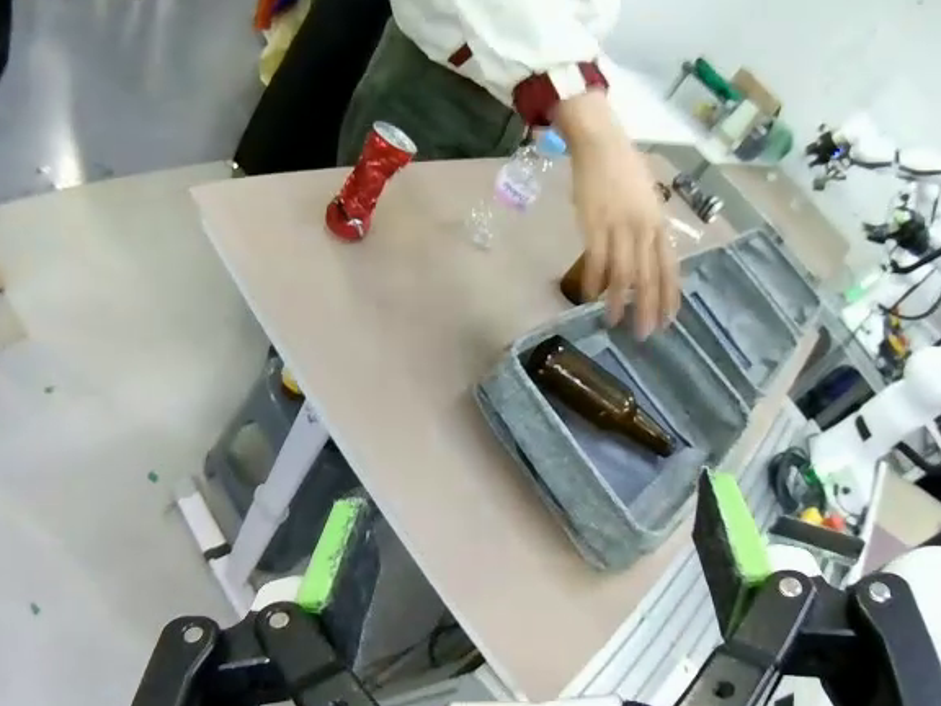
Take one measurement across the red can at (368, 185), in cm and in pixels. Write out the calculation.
True size ≈ 13.1 cm
Edges: (340, 237), (399, 130)
Size in pixels = sqrt((399 - 340)^2 + (237 - 130)^2) = 122 px
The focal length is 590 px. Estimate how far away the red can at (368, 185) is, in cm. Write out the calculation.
Distance from the camera = focal length * true size / size in pixels = 590 * 13.1 / 122 = 63.4 cm
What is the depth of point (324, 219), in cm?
64.6
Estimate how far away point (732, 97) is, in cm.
201.1
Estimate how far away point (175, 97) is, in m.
2.117
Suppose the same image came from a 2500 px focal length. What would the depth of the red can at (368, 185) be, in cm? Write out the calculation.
Distance from the camera = focal length * true size / size in pixels = 2500 * 13.1 / 122 = 268.4 cm
